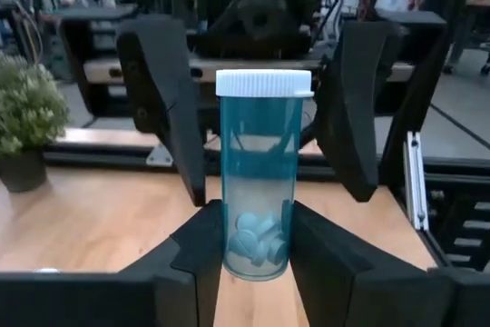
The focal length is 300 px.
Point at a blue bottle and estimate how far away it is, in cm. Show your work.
Pixel: (261, 173)
Opposite edges: (264, 70), (264, 281)
Size in the image = 281 - 70 = 211 px
Physical size ≈ 6.1 cm
Distance from the camera = focal length × physical size / size in the image = 300 × 6.1 / 211 = 8.7 cm
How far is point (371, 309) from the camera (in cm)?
5.4
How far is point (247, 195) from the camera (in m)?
0.09
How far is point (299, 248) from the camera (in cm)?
8.9
